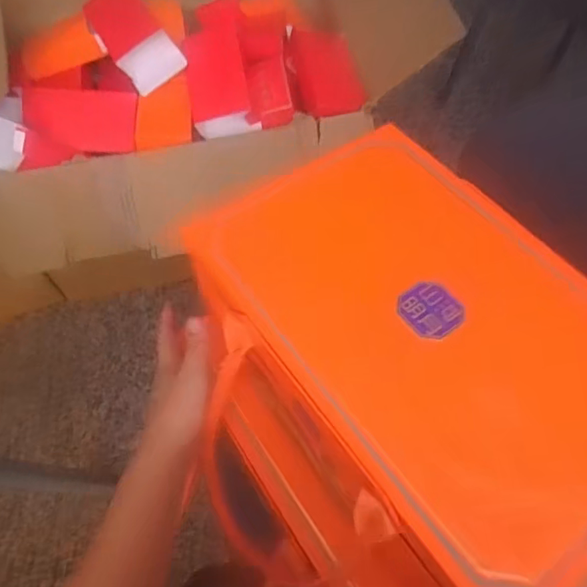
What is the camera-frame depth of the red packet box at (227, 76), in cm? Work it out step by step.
Edges: (201, 29), (230, 135)
Real size across the line of sight ≈ 19.3 cm
Apparent size = √((230 − 201)² + (135 − 29)²) = 110 px
Focal length ≈ 500 px
Distance from the camera = focal length × real size ÷ apparent size = 500 × 19.3 ÷ 110 = 87.7 cm
